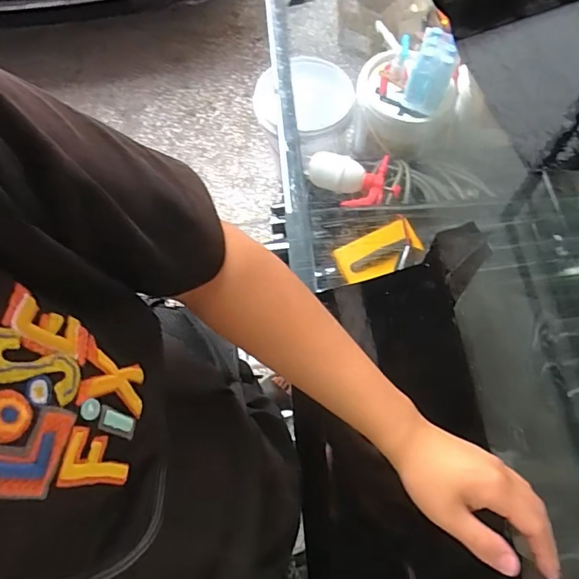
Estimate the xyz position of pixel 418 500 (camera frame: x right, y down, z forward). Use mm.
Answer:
(101, 160, 342)

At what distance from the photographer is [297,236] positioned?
60.2 centimetres

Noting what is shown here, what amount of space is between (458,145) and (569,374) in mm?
716

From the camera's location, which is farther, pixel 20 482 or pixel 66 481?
pixel 66 481

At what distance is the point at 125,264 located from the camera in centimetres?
28.0

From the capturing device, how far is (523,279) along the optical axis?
1.117 meters

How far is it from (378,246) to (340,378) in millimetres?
817

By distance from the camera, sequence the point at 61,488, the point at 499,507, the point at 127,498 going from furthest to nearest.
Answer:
the point at 499,507
the point at 127,498
the point at 61,488

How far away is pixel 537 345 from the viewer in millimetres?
1165

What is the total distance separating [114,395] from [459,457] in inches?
9.95

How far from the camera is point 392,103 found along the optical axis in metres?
1.267

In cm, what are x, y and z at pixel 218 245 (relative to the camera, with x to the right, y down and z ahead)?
(-5.0, -3.4, 35.1)

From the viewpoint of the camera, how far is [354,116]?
4.315ft

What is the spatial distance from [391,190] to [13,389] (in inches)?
47.16

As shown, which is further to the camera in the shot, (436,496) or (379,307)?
(379,307)

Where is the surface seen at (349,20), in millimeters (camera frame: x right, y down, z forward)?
(250, -1080, 1726)

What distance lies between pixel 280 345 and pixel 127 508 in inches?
5.70

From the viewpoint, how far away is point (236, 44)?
186.1 centimetres

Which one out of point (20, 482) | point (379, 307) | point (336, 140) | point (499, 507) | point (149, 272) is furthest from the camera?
point (336, 140)

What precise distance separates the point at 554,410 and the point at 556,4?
0.832 m

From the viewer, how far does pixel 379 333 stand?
0.557 meters

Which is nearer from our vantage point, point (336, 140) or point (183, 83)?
point (336, 140)

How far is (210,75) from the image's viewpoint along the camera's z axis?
1.832 metres
